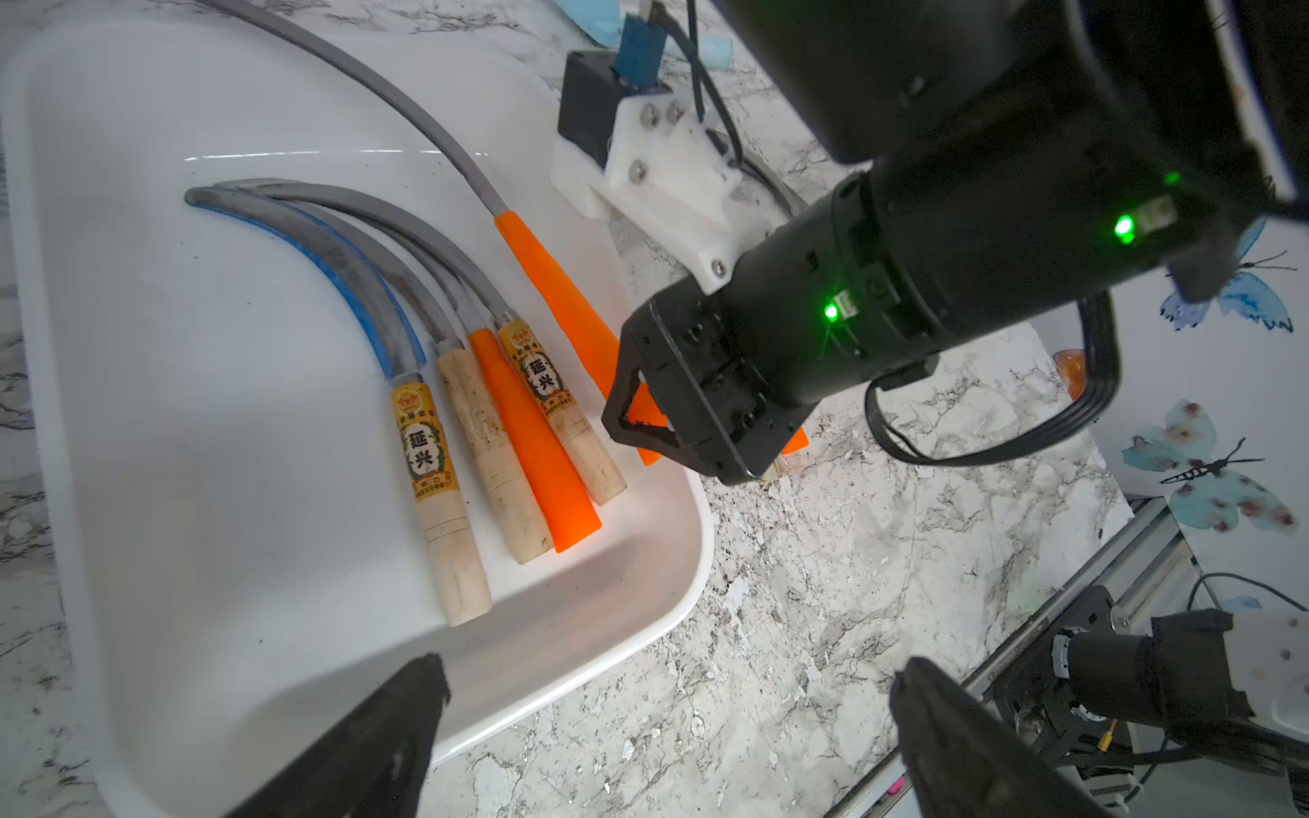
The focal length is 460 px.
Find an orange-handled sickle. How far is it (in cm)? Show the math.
Position in the image: (552, 475)
Edges: (494, 336), (580, 540)
Apparent size = sqrt((580 - 494)^2 + (540 - 336)^2) = 221 px
True size ≈ 13.7 cm
Distance = focal length * true size / apparent size = 460 * 13.7 / 221 = 28.5 cm
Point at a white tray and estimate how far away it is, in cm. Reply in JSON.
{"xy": [247, 586], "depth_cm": 22.8}
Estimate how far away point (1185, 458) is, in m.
0.548
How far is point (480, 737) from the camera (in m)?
0.189
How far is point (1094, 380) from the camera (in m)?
0.112
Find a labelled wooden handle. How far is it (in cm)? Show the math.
Position in the image: (520, 518)
Edges: (452, 349), (536, 556)
Apparent size = sqrt((536 - 452)^2 + (556 - 349)^2) = 223 px
True size ≈ 12.7 cm
Distance = focal length * true size / apparent size = 460 * 12.7 / 223 = 26.2 cm
